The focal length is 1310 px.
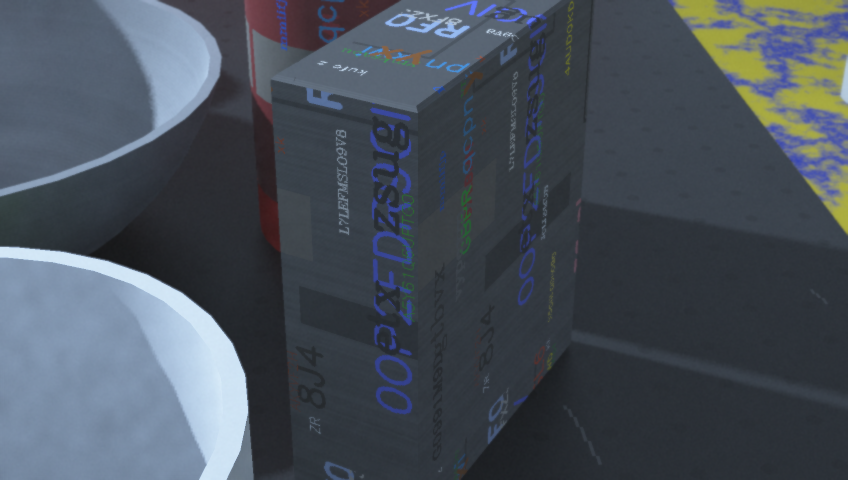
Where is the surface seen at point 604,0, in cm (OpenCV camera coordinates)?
(7.2, -9.6, 52.5)

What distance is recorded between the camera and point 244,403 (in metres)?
0.159

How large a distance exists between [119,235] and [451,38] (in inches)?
6.05

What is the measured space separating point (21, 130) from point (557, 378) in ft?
0.617

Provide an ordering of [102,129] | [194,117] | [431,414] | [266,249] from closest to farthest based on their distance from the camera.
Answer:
[431,414], [194,117], [266,249], [102,129]

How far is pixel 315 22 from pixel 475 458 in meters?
0.109

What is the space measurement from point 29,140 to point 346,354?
187 mm

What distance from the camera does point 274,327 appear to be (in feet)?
1.046

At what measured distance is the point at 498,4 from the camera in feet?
0.831

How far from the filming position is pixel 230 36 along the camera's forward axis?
1.605 ft

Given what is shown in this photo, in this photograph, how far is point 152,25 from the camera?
379 mm

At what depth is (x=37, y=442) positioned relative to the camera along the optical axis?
206 mm

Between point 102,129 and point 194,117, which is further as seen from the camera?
point 102,129

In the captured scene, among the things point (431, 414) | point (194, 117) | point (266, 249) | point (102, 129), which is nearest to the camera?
point (431, 414)

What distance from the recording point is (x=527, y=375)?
29.0 centimetres

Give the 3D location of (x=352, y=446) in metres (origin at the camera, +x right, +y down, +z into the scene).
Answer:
(-0.014, 0.040, 0.253)

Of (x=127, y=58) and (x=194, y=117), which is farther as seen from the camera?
(x=127, y=58)

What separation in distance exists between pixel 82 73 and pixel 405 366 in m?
0.198

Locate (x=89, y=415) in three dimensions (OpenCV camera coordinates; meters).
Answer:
(-0.051, 0.027, 0.200)

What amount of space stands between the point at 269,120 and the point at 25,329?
145mm

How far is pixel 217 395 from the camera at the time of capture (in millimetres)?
169

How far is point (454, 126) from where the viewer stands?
224 mm

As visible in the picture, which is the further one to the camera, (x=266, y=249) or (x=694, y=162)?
(x=694, y=162)
